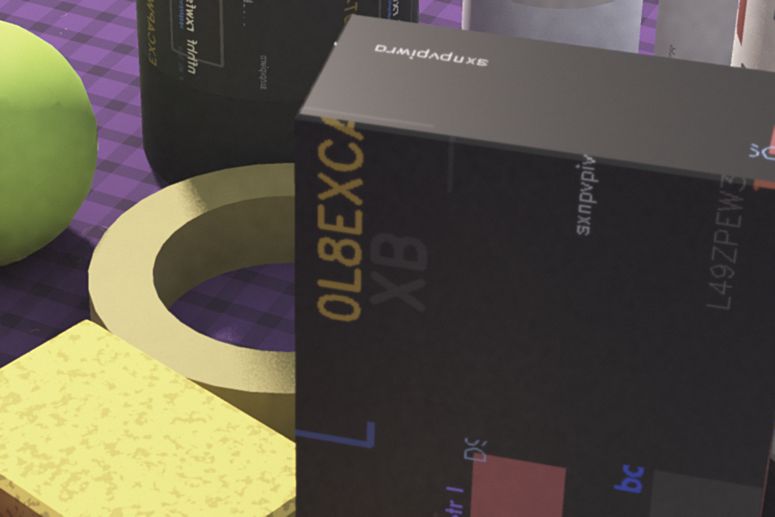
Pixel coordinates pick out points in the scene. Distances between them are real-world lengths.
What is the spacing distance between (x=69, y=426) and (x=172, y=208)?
0.12 meters

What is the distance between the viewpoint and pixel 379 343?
17.33 inches

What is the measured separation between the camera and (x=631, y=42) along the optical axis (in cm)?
77.2

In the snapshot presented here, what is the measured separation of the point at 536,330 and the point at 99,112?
1.192ft

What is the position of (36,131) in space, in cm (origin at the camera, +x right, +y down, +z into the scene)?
(-9.9, -3.6, 65.5)

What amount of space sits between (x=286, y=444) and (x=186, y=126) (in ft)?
0.57

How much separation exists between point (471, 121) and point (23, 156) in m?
0.26

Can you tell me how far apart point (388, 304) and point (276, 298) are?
25.1 cm

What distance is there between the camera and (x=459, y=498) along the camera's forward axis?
45.7cm

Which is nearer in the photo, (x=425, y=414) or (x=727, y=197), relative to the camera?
(x=727, y=197)

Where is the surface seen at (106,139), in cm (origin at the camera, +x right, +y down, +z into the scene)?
(-9.1, -3.8, 75.3)

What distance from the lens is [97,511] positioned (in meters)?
0.55

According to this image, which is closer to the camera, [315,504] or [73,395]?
[315,504]

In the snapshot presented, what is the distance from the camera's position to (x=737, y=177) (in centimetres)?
40.2

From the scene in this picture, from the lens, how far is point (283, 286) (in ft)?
2.26

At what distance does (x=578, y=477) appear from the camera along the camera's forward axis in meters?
0.45

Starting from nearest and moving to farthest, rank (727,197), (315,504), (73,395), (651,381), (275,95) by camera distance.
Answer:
(727,197)
(651,381)
(315,504)
(73,395)
(275,95)

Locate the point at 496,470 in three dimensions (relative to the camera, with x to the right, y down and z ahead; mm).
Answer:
(21, 41, 451)

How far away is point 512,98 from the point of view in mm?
422

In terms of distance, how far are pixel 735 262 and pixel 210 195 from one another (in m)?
0.29

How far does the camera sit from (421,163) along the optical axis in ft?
1.36

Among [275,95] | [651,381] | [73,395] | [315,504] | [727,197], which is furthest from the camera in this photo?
[275,95]

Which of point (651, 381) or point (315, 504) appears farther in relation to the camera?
point (315, 504)
